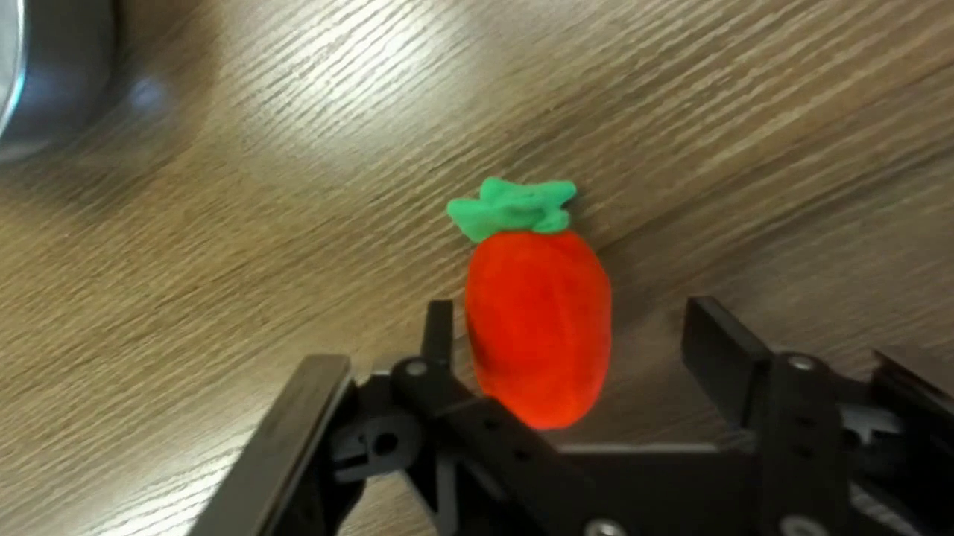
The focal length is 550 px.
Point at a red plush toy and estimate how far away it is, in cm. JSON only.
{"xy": [538, 298], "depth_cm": 15.1}
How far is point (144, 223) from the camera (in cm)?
20.4
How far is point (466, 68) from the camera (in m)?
0.172
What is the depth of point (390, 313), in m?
0.196
